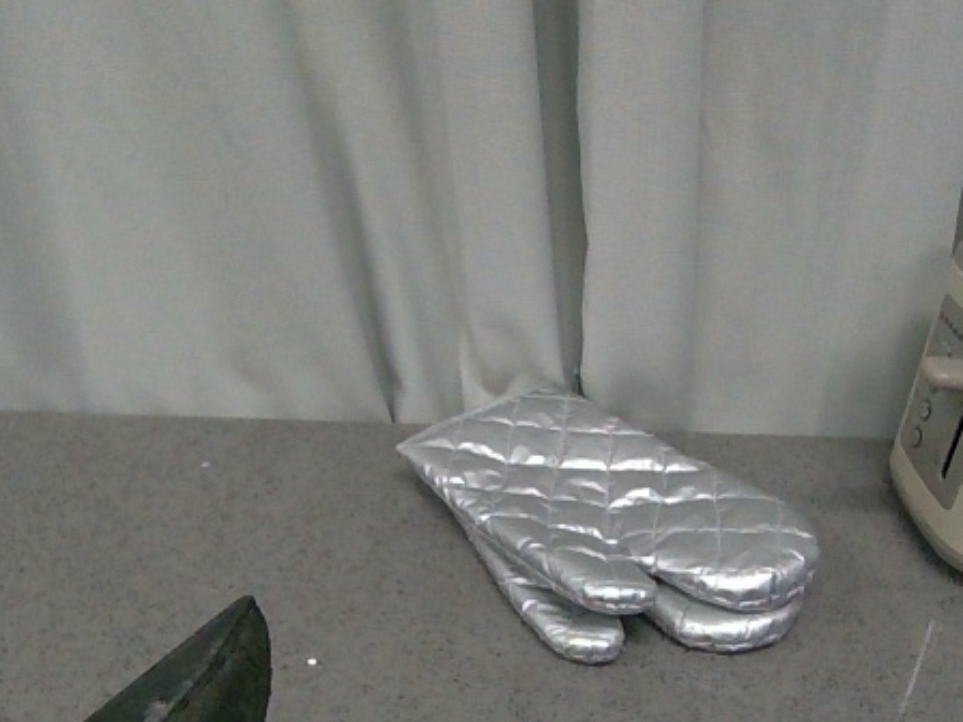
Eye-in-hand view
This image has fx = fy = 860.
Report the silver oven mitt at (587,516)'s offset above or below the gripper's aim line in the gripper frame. In the end effector's frame, the vertical correction needed to align with the silver oven mitt at (587,516) is 232 millimetres down.
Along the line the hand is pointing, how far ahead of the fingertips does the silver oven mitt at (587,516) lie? Counting only the direction the gripper points, the silver oven mitt at (587,516) is ahead of the jaw tips by 368 millimetres.
